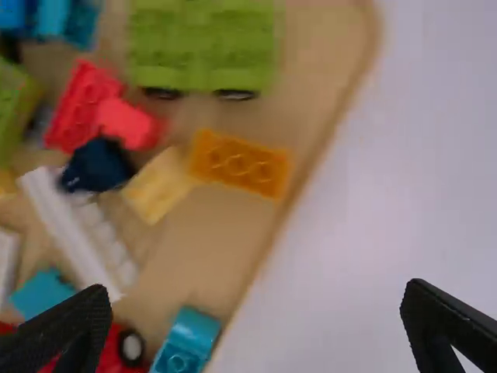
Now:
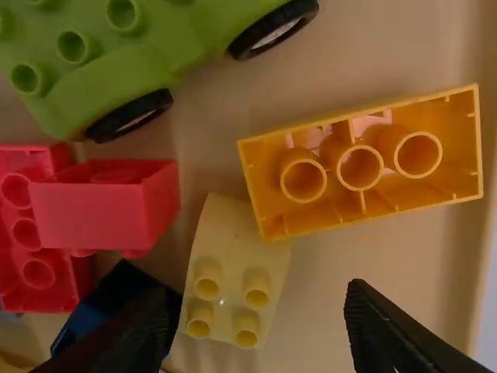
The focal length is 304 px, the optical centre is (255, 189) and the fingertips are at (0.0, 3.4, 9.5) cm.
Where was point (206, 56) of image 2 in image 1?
[204, 89]
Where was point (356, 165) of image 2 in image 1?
[237, 163]
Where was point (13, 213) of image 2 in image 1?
[79, 100]
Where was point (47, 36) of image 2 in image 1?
[153, 46]
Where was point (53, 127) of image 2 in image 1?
[133, 80]
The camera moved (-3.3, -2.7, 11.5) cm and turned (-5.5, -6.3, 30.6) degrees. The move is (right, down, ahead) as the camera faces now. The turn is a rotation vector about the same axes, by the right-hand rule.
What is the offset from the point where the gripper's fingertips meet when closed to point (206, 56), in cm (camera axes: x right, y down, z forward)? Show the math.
Same point in image 1: (204, 89)
Lens distortion: small
With the camera's turn undone = (204, 89) rotated by (5.5, 6.3, -30.6) degrees = (184, 92)
Parallax in y = 92 - 56 = 36 px
Pixels from centre = 92 - 189 = -97 px
Depth = (focal length * move down - pixels from centre * move ahead) / parallax = (304 * (-2.7) - (-97) * 11.5) / 36 = (-820.8 - (-1115.5)) / 36 = 294.7 / 36 = 8.2 cm
Right of the camera = (x - centre x) * depth / focal length = (206 - 255) * 8.2 / 304 = -1.3 cm
Down from the camera = (y - centre y) * depth / focal length = (56 - 189) * 8.2 / 304 = -3.6 cm
From the fingertips = (right, down, depth) - fingertips = (-1.3, -3.6, 8.2) - (0.0, 3.4, 9.5) = (-1.3, -7.0, -1.3) cm
Is that point where the fingertips would close? no
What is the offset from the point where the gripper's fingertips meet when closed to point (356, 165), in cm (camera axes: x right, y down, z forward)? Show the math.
Same point in image 1: (237, 163)
Lens distortion: small
With the camera's turn undone = (237, 163) rotated by (5.5, 6.3, -30.6) degrees = (250, 139)
Parallax in x = 250 - 356 = -106 px
Pixels from centre = 250 - 255 = -5 px
Depth = (focal length * move right - pixels from centre * move ahead) / parallax = (304 * (-3.3) - (-5) * 11.5) / (-106) = (-1003.2 - (-57.5)) / (-106) = -945.7 / (-106) = 8.9 cm
Right of the camera = (x - centre x) * depth / focal length = (356 - 255) * 8.9 / 304 = 3.0 cm
Down from the camera = (y - centre y) * depth / focal length = (165 - 189) * 8.9 / 304 = -0.7 cm
From the fingertips = (right, down, depth) - fingertips = (3.0, -0.7, 8.9) - (0.0, 3.4, 9.5) = (3.0, -4.1, -0.6) cm
Is that point where the fingertips would close? no
